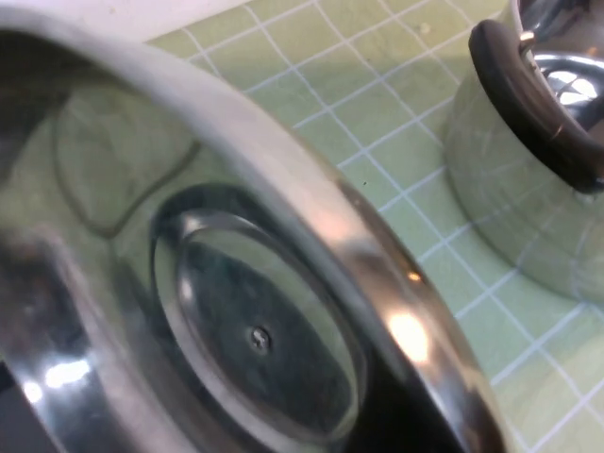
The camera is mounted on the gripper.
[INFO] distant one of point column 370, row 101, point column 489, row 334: Point column 370, row 101.
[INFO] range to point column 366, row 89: 41.1 cm.
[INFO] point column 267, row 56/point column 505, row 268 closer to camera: Point column 505, row 268.
